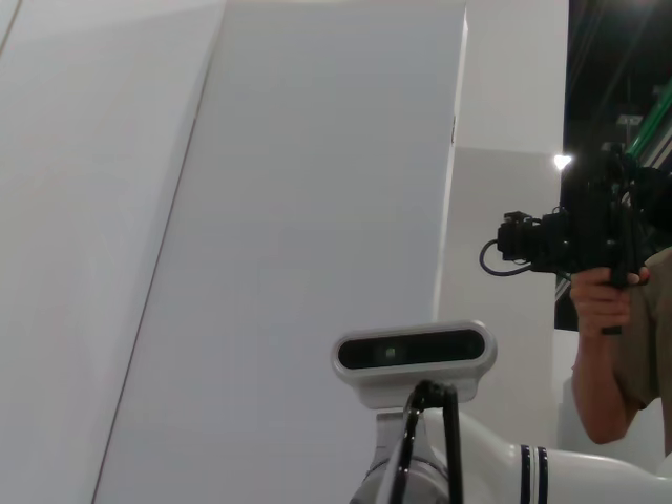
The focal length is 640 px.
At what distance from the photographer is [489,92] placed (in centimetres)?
212.2

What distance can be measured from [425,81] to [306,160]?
0.21m

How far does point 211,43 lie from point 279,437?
0.61 m

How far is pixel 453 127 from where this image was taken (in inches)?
36.26

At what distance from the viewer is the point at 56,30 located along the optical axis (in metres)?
0.63

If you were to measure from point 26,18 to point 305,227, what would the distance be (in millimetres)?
423

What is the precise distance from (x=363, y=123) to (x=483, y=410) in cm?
108.4

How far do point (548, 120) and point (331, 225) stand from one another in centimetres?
141.2

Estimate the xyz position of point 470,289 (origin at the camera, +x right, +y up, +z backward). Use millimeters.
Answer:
(416, -101, -1878)

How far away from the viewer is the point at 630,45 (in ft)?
13.60

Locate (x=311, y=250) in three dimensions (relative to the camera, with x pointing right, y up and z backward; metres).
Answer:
(-0.024, 0.006, -0.872)

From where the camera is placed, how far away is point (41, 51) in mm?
610

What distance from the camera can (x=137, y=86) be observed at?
79.4 centimetres

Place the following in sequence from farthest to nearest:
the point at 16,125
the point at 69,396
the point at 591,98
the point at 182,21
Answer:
the point at 591,98 > the point at 182,21 > the point at 69,396 > the point at 16,125

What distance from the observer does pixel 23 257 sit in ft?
2.02

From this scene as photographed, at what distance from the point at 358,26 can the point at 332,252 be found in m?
0.38

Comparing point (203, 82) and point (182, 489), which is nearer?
point (182, 489)

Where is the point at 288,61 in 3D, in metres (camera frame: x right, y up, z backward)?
(-0.063, 0.300, -0.993)

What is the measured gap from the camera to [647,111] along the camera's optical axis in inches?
186.10

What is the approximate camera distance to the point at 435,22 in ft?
3.23

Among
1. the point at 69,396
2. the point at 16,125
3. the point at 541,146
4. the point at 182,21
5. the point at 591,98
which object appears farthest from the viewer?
the point at 591,98

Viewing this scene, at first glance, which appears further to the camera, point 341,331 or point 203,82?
point 203,82
